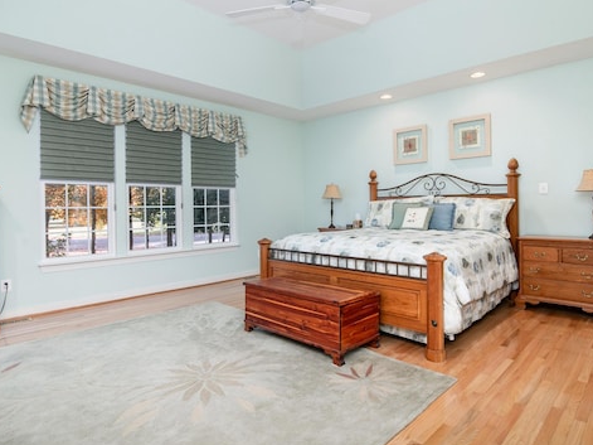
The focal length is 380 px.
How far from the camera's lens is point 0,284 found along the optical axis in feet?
12.8

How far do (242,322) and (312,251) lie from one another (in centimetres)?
94

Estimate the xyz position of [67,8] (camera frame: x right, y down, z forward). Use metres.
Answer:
(-2.14, -2.01, 3.57)

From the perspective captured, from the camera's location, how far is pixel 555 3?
3313 millimetres

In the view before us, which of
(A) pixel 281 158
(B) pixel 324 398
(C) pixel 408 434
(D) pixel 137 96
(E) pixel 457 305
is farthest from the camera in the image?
(A) pixel 281 158

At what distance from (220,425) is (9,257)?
325 centimetres

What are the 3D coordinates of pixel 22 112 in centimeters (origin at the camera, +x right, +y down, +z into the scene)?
(-277, -112, 394)

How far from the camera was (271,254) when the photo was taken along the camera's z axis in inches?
160

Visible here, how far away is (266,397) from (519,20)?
13.3 feet

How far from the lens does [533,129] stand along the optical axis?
4097 mm

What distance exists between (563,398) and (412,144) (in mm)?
3704

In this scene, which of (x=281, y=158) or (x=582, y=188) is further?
(x=281, y=158)

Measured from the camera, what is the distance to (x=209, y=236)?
5.59m

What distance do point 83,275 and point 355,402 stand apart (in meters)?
3.59

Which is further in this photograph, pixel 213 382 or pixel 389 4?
pixel 389 4

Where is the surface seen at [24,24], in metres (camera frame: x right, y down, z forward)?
(-2.39, -1.75, 3.39)

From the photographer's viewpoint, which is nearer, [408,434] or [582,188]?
[408,434]

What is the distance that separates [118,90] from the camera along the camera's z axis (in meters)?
4.59

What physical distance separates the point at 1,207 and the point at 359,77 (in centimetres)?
430

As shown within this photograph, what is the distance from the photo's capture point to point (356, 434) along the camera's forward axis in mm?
1850

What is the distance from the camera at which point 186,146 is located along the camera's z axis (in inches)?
206

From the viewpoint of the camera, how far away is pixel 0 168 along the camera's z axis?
389 cm

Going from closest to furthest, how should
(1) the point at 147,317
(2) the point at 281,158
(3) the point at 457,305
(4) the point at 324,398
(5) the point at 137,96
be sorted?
1. (4) the point at 324,398
2. (3) the point at 457,305
3. (1) the point at 147,317
4. (5) the point at 137,96
5. (2) the point at 281,158
